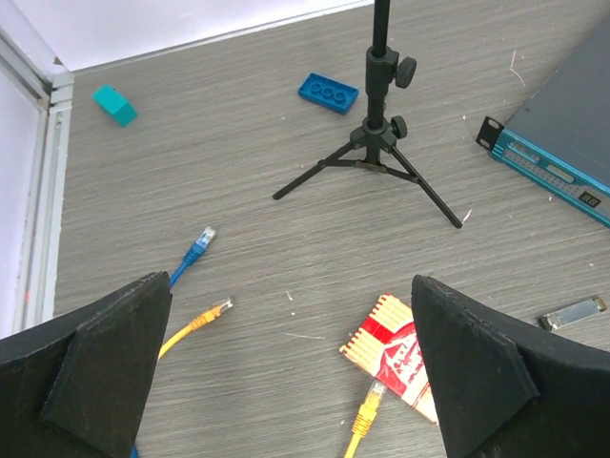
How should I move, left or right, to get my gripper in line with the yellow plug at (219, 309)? Left!
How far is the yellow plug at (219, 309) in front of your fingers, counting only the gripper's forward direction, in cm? That'd be 10.9 centimeters.
